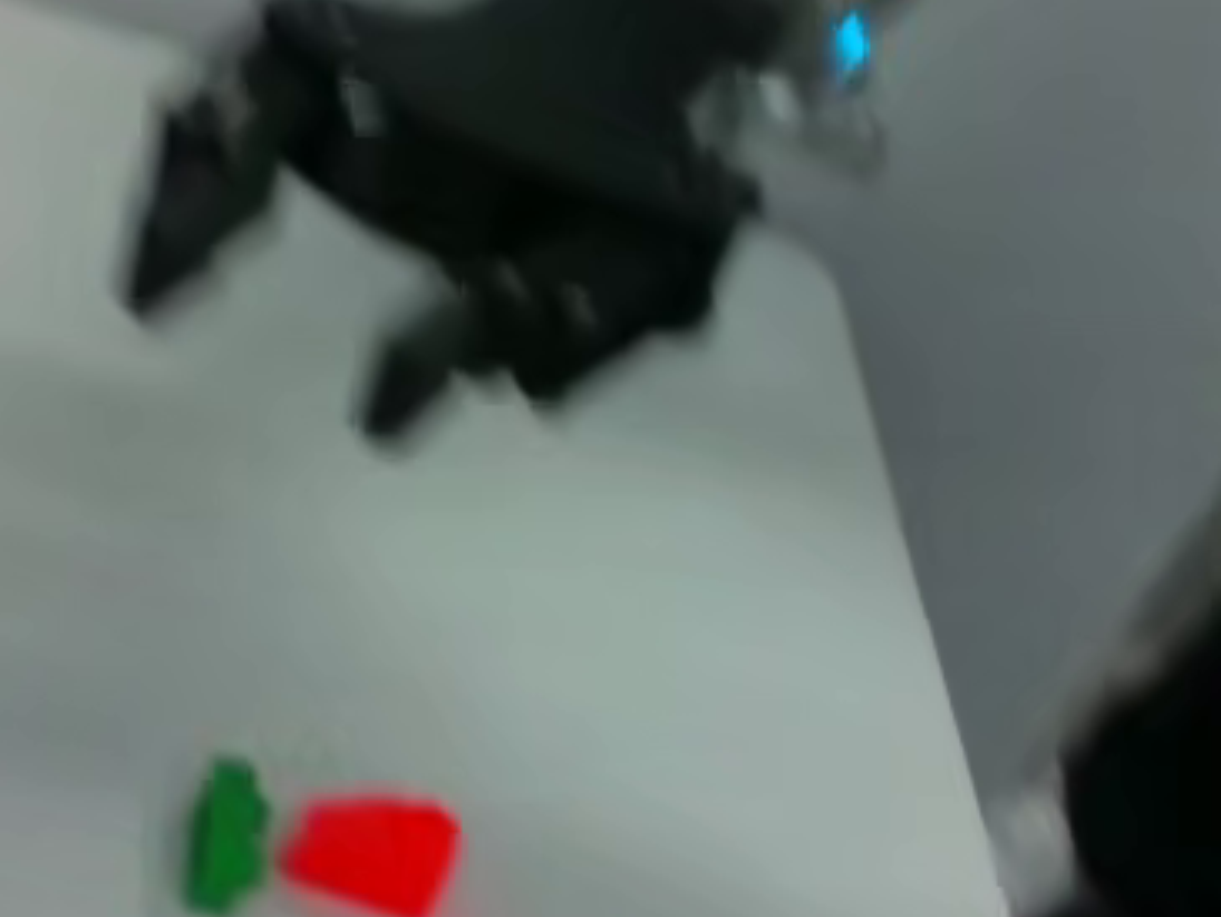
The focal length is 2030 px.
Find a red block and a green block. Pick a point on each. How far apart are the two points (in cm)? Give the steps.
Red block: pixel (372, 851), depth ≈ 41.7 cm
Green block: pixel (225, 865), depth ≈ 40.1 cm
Gap in the image plane ≈ 2.9 cm
Depth gap = 41.7 − 40.1 = 1.6 cm
Straight-line distance = √(gap in the image plane² + depth gap²) = √(2.9² + 1.6²) = 3.3 cm
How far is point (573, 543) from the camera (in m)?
0.561
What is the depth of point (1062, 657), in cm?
93.3
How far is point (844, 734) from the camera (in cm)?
52.2
